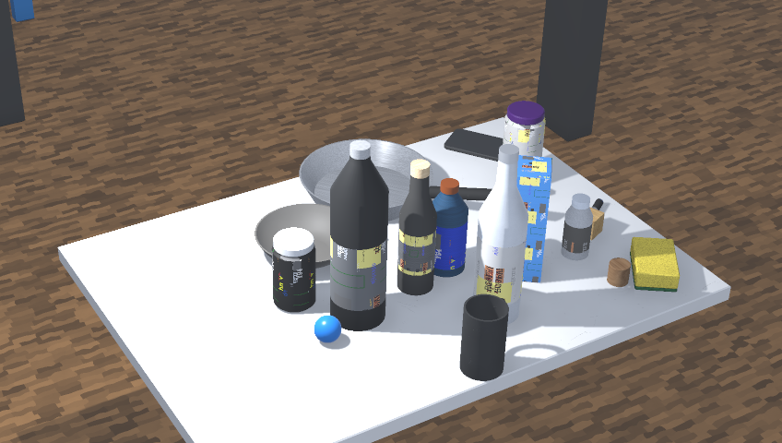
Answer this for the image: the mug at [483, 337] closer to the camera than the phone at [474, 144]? yes
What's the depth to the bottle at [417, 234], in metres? 2.14 meters
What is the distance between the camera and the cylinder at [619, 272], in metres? 2.23 meters
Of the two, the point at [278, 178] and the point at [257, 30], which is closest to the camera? the point at [278, 178]
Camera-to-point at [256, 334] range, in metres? 2.11 meters
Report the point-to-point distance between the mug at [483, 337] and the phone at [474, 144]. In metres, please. 0.69 meters
